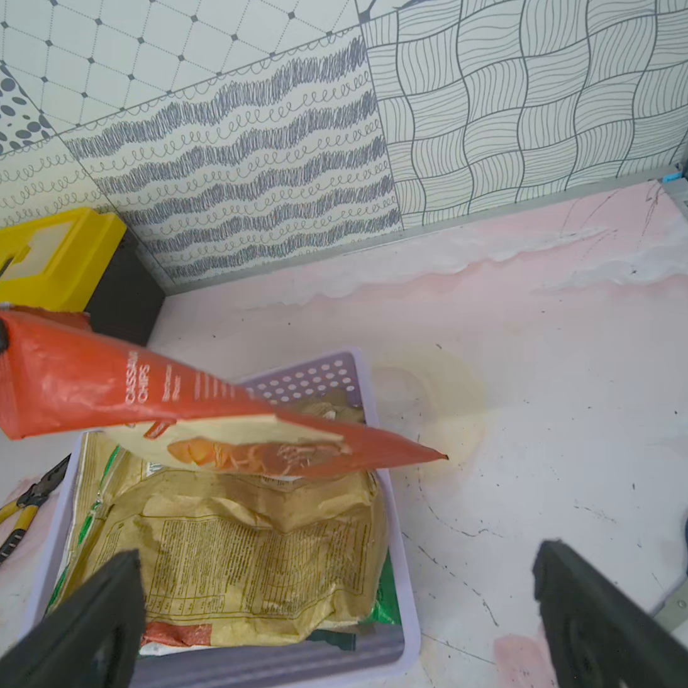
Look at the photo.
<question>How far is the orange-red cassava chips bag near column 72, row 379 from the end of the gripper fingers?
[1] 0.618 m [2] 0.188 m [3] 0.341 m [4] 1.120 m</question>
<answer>2</answer>
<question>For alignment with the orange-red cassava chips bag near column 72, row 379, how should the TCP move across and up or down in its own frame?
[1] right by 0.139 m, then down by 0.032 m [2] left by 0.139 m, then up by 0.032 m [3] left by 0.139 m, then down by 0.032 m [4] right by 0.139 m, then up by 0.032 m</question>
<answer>3</answer>
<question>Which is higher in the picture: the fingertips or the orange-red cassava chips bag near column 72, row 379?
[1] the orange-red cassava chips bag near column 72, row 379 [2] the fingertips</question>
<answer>1</answer>
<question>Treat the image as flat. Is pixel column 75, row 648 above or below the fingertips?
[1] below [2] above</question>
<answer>1</answer>
